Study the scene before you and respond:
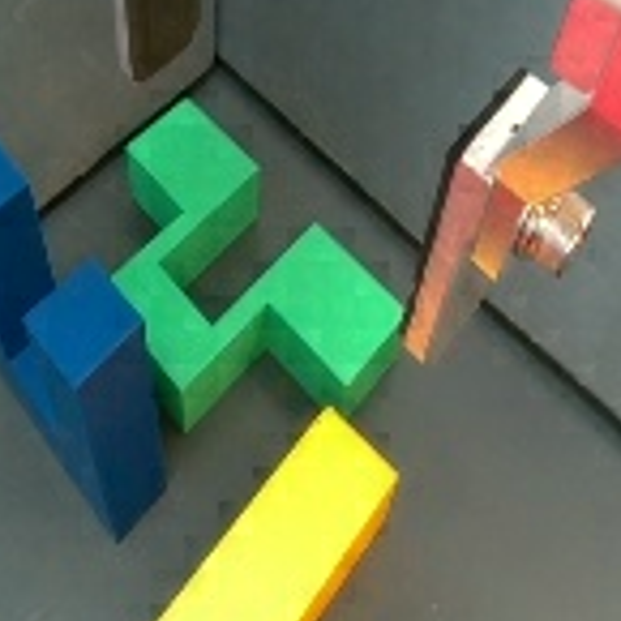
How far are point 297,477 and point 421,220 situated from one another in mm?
150

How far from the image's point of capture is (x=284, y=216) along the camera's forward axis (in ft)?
1.27

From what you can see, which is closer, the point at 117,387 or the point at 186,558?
the point at 117,387

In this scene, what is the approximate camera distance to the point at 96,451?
0.786 feet

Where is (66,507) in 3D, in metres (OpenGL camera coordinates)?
(-0.111, -0.067, -0.296)

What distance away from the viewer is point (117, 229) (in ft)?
1.22

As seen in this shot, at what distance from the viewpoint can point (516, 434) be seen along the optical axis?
336 mm

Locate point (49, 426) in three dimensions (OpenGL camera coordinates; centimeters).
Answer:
(-11.2, -3.7, -27.8)

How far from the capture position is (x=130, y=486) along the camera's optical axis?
274 millimetres

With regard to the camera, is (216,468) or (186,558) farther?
(216,468)

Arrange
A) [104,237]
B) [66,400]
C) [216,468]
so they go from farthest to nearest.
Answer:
1. [104,237]
2. [216,468]
3. [66,400]

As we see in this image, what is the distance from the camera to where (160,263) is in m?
0.33

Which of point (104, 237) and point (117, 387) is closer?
point (117, 387)

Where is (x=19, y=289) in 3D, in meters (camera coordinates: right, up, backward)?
(-0.123, 0.007, -0.271)

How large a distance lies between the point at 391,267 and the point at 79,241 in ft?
0.57

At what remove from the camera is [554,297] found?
0.35 m

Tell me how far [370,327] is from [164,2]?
20.1 centimetres

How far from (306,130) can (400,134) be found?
2.35 inches

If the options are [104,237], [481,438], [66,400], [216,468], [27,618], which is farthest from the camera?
[104,237]

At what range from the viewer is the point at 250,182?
0.36 m

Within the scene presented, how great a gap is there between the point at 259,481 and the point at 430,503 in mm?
79

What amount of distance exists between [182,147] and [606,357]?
230mm

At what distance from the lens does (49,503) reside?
297 mm
